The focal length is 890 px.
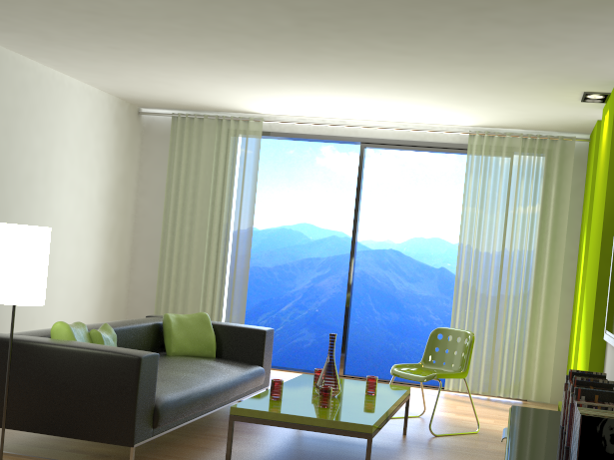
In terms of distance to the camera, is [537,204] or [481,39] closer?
[481,39]

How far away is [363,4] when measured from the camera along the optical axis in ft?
16.3

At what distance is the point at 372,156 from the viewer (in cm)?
1530

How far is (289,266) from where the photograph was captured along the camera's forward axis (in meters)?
15.3

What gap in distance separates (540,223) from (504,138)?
2.95ft

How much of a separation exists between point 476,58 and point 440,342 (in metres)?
2.28

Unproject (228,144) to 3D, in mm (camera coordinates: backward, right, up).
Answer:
(-9343, -823, 895)

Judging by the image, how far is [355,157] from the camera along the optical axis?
15324mm

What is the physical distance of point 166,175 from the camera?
31.5 feet

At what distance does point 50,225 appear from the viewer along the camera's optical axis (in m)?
7.98

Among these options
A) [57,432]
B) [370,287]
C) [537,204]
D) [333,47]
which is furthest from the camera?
[370,287]

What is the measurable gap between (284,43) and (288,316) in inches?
378

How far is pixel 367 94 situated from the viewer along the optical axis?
7.57 metres

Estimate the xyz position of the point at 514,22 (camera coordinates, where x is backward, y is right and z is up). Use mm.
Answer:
(-5009, 1166, 1164)

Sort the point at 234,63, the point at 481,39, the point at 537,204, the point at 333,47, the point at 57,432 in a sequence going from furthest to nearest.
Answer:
the point at 537,204, the point at 234,63, the point at 333,47, the point at 481,39, the point at 57,432

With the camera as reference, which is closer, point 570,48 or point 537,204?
point 570,48

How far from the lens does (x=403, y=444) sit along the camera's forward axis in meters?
5.96

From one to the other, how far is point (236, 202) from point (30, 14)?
366cm

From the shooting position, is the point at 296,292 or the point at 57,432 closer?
the point at 57,432

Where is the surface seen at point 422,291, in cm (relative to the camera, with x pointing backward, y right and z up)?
(-1505, 198, -106)

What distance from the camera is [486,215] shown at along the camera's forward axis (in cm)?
865

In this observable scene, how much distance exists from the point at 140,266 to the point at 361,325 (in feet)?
20.8

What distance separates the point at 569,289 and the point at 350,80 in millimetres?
3193
